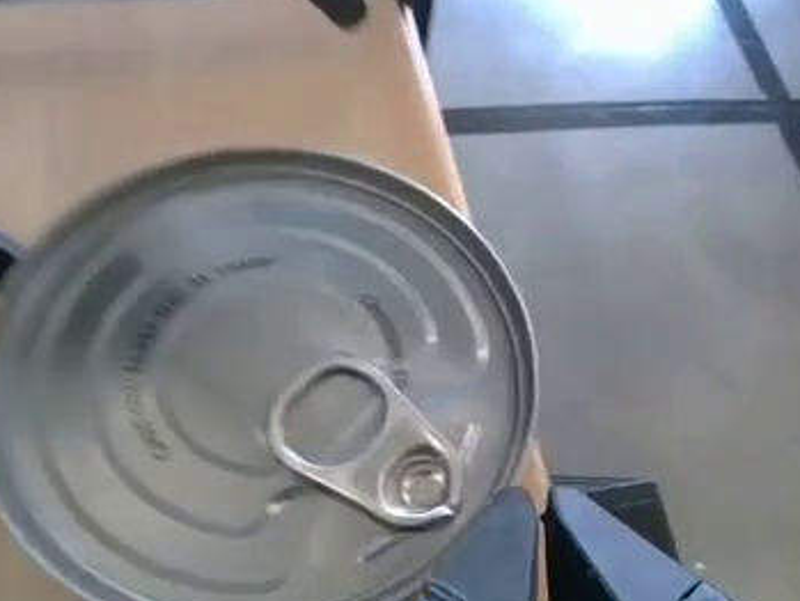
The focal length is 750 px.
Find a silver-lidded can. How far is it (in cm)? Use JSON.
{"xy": [260, 391], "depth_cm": 12.2}
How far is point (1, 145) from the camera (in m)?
0.197
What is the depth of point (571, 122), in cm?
160.2
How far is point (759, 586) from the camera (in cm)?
119.7
